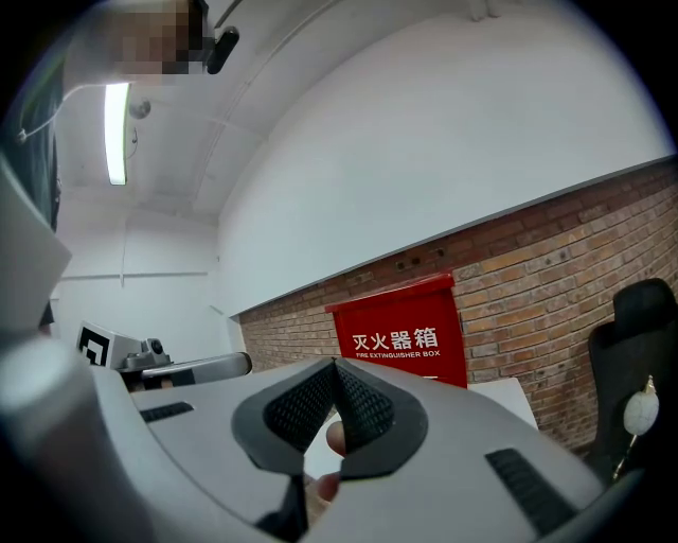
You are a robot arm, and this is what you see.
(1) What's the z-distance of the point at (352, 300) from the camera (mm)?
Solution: Around 426 millimetres.
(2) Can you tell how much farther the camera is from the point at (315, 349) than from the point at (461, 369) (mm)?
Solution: Around 862 millimetres.
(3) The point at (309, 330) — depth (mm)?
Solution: Around 1150 millimetres.
